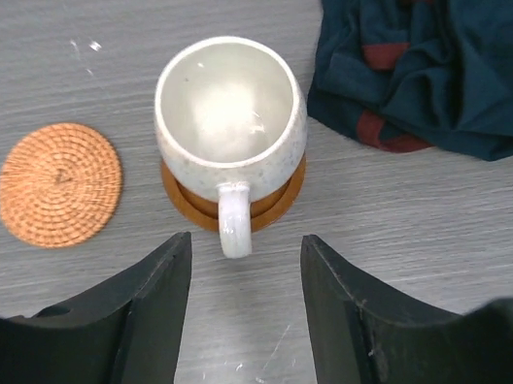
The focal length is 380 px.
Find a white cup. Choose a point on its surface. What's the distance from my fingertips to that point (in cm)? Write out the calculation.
Where the fingertips would meet: at (244, 242), depth ≈ 14.9 cm
White cup: at (230, 118), depth ≈ 22.9 cm
Ahead = object depth − fingertip depth = 22.9 − 14.9 = 8.0 cm
Right of the fingertips ≈ -1.0 cm
Down from the fingertips ≈ -6.4 cm
Straight-line distance = √(ahead² + right² + down²) = √(8.0² + (-1.0)² + (-6.4)²) = 10.3 cm
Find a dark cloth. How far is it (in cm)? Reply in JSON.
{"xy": [442, 51], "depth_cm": 24.3}
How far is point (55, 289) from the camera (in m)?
0.282
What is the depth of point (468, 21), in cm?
23.8
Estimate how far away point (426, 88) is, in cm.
24.0
